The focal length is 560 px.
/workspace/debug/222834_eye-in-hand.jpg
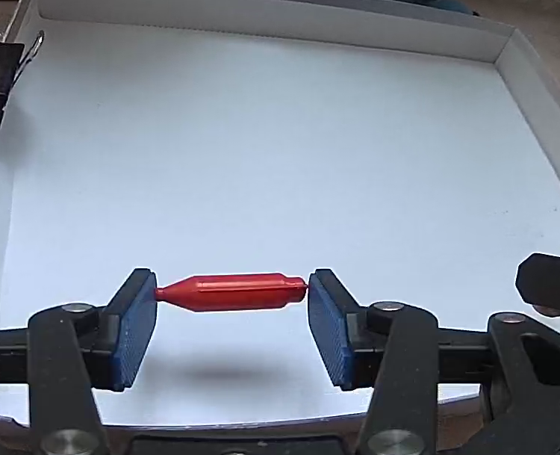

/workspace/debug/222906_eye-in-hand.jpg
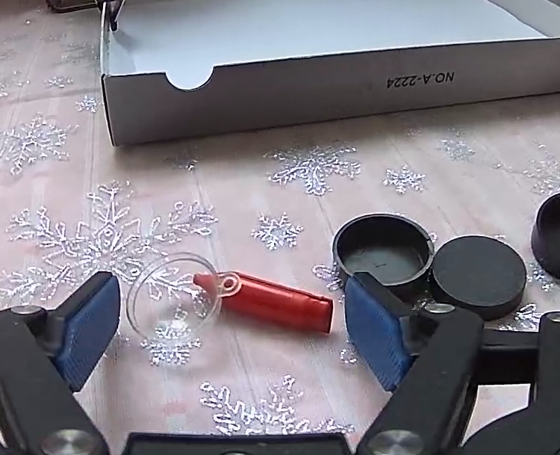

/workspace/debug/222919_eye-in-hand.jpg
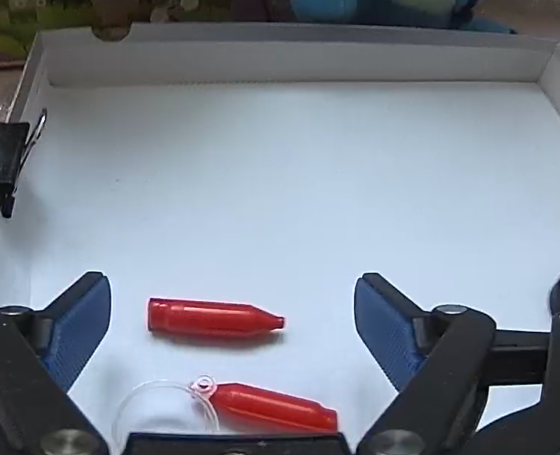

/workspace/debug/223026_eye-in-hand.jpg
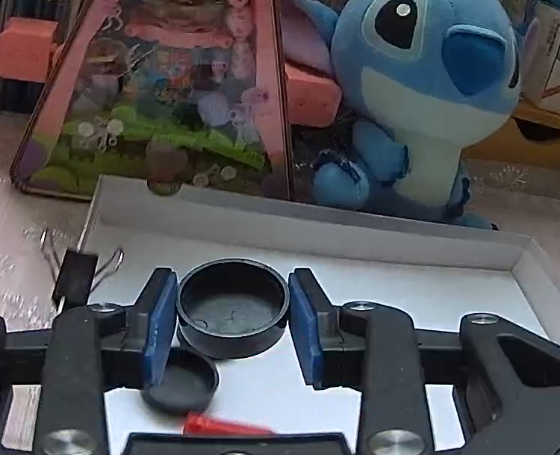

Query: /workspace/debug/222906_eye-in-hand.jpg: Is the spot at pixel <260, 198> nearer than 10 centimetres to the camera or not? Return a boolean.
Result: false
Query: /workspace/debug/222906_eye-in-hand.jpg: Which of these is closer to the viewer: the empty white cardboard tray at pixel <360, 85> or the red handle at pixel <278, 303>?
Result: the red handle
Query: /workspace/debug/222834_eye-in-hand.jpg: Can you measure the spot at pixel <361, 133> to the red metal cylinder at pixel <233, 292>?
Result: 15.1 centimetres
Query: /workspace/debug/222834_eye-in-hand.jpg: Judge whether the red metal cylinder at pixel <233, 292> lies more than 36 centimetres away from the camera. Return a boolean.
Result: false
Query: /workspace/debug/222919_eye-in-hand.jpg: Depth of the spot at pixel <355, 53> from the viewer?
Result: 28.1 centimetres
